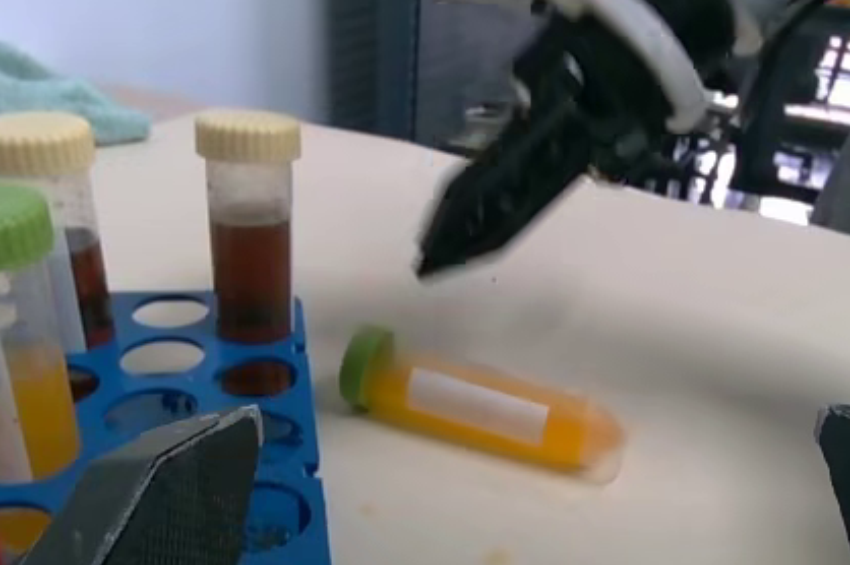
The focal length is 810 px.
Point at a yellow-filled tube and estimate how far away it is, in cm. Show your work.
Location: (476, 407)
Edge pixels: (345, 362), (619, 454)
Size in pixels = sqrt((619 - 345)**2 + (454 - 362)**2) = 289 px
Actual size ~ 11.3 cm
Depth = focal length * actual size / size in pixels = 810 * 11.3 / 289 = 31.7 cm
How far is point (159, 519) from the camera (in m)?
0.072
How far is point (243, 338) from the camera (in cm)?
28.8
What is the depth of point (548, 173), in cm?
30.1
